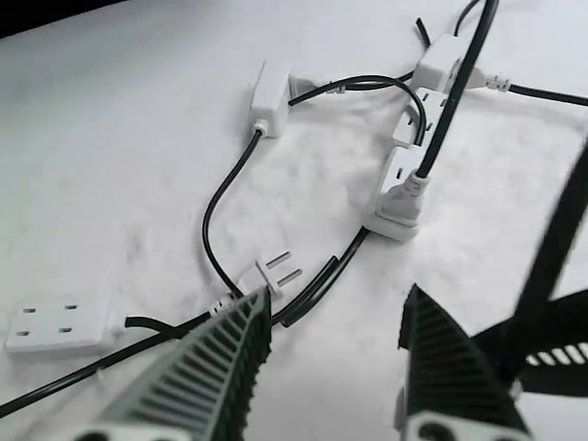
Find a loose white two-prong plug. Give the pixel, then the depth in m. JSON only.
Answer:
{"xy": [276, 274], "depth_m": 0.237}

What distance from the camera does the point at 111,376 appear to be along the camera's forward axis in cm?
21.3

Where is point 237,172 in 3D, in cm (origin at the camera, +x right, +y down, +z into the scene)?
(-3.7, -3.2, 26.9)

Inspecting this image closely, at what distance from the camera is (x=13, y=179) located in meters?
0.293

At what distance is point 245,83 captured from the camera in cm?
32.8

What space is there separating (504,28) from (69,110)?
0.354 m

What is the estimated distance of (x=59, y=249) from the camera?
0.258m

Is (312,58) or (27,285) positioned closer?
(27,285)

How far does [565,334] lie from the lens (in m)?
0.102

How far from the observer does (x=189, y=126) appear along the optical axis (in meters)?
0.307

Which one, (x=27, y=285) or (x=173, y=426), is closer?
(x=173, y=426)

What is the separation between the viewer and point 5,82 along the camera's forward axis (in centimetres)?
35.7

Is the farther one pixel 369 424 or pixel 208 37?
pixel 208 37

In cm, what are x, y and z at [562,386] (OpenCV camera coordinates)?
(7.3, 4.5, 11.3)

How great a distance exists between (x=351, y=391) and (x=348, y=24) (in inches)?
11.67

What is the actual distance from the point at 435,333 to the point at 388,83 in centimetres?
22.7

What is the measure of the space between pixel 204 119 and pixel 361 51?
0.138 m

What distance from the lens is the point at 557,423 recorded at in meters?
0.186

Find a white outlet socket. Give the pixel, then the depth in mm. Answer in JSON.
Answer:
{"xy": [56, 322], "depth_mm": 209}
